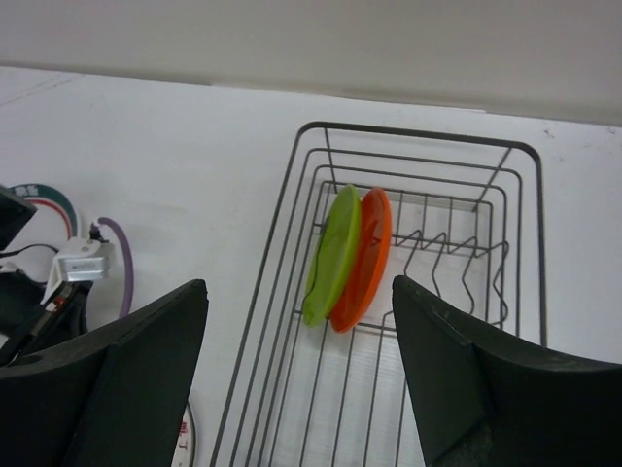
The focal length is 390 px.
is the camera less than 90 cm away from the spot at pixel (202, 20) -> Yes.
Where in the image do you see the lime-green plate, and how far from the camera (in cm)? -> (332, 255), 37.0 cm
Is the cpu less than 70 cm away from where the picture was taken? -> I don't see any cpu in this image.
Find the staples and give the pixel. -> I can't find the staples in this picture.
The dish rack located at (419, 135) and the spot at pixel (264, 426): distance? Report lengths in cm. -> They're about 34.8 cm apart.
